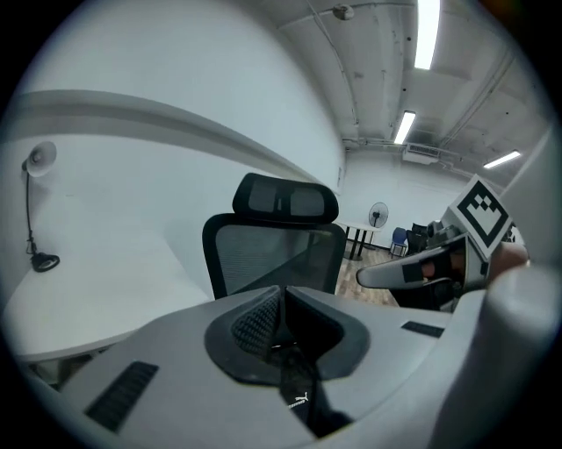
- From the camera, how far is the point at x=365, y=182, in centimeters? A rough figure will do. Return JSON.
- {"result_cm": 326}
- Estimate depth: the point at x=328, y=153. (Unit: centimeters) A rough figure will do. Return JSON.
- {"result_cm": 223}
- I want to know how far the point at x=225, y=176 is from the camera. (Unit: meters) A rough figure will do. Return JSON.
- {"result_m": 0.89}
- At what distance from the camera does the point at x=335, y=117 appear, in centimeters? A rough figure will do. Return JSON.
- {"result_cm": 219}
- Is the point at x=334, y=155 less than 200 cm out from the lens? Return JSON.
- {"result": false}
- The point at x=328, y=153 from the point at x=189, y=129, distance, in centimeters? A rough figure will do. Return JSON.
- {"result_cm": 230}
